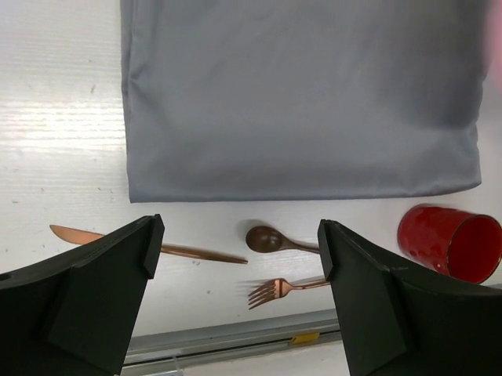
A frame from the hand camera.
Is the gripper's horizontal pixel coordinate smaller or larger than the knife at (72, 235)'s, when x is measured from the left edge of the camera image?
Larger
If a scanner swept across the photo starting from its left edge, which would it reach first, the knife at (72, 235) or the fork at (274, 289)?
The knife
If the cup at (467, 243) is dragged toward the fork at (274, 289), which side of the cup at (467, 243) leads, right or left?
Left
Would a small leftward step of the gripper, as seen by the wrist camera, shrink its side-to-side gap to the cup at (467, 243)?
No
